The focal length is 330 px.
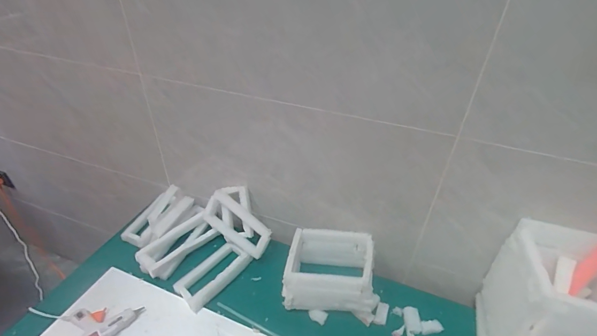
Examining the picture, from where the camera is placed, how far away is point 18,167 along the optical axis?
1471 millimetres

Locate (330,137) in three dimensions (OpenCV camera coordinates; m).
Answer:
(0.082, -0.078, 0.846)

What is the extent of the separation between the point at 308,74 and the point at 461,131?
34.2cm

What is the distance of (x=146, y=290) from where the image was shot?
0.867 m

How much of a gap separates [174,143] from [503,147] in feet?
2.814

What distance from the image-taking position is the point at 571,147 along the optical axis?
0.629m

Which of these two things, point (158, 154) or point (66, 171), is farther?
point (66, 171)

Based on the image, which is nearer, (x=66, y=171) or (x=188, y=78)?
(x=188, y=78)

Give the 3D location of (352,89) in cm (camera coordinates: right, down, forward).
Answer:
(11.8, -17.1, 72.7)

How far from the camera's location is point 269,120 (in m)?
0.864

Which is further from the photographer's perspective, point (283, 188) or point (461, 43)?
point (283, 188)

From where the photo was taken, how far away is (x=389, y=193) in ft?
2.851

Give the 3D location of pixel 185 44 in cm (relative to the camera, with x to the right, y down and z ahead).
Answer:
(-29.0, -31.9, 86.0)

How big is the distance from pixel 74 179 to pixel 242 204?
0.912 meters

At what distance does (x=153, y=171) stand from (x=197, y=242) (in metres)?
0.323

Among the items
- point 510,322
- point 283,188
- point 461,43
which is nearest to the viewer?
point 461,43

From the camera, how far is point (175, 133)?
97.5 cm

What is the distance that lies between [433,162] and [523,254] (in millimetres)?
246

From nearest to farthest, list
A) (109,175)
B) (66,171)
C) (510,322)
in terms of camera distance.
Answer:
(510,322) → (109,175) → (66,171)

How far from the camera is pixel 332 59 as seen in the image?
2.287ft

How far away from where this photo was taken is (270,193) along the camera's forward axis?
1022mm

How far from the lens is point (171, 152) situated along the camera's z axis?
41.16 inches

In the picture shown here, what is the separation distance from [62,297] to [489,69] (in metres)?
1.090
